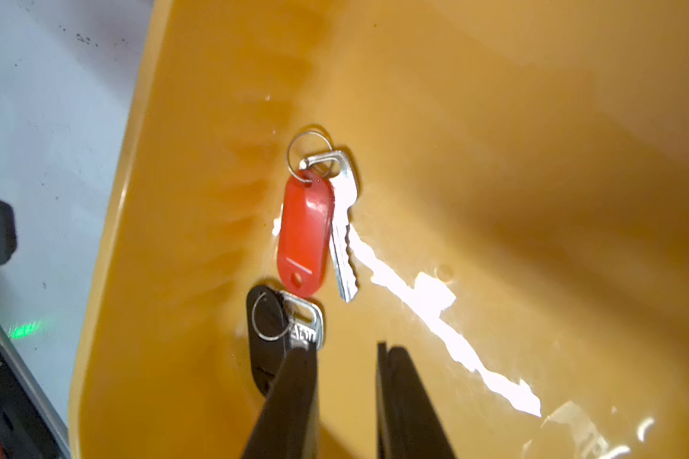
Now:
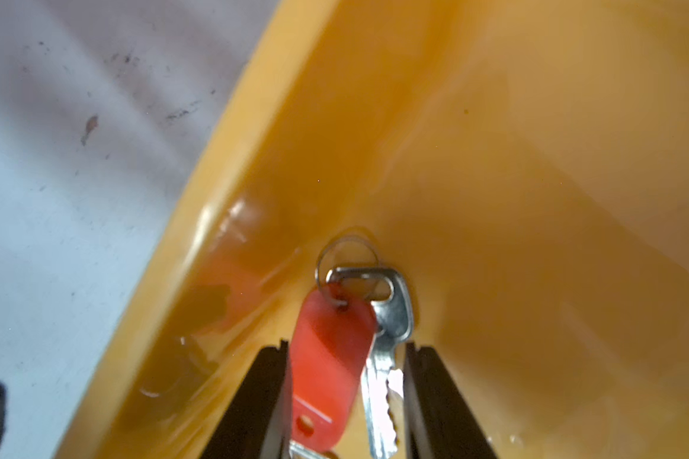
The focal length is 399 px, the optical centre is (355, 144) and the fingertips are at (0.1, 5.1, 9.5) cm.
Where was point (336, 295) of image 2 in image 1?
[304, 176]
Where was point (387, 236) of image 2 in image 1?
[334, 126]
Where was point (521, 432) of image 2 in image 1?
[444, 264]
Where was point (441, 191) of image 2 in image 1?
[365, 84]
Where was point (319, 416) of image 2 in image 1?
[303, 271]
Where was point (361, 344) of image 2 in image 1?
[325, 211]
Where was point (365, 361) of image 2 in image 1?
[330, 224]
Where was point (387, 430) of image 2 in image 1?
[349, 275]
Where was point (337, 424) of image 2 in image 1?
[316, 275]
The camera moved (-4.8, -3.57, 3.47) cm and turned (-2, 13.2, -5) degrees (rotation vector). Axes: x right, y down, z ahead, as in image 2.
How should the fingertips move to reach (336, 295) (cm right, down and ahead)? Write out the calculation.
In image 1: (304, 176)
Lens distortion: small
Corrected for the turn = (304, 176) rotated by (2, -13.2, 5) degrees = (204, 154)
Shift in y = 154 - 295 = -141 px
Pixels from centre = 154 - 144 = 10 px
Depth = (focal length * move down - pixels from centre * move ahead) / shift = (399 * (-3.57) - 10 * 3.47) / (-141) = (-1424.43 - 34.7) / (-141) = -1459.13 / (-141) = 10.3 cm
Right of the camera ≈ -0.5 cm
Down from the camera ≈ 3.6 cm
From the fingertips = (right, down, depth) - fingertips = (-0.5, 3.6, 10.3) - (0.1, 5.1, 9.5) = (-0.6, -1.5, 0.8) cm
Is that point where the fingertips would close? maybe
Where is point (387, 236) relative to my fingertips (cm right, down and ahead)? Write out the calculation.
In image 1: (334, 126)
Lens distortion: small
Corrected for the turn = (334, 126) rotated by (2, -13.2, 5) degrees = (241, 105)
Shift in x = 241 - 387 = -146 px
Pixels from centre = 241 - 355 = -114 px
Depth = (focal length * move right - pixels from centre * move ahead) / shift = (399 * (-4.8) - (-114) * 3.47) / (-146) = (-1915.2 - (-395.58)) / (-146) = -1519.62 / (-146) = 10.4 cm
Right of the camera ≈ 0.8 cm
Down from the camera ≈ 2.2 cm
From the fingertips = (right, down, depth) - fingertips = (0.8, 2.2, 10.4) - (0.1, 5.1, 9.5) = (0.7, -2.9, 0.9) cm
Is that point where the fingertips would close? no
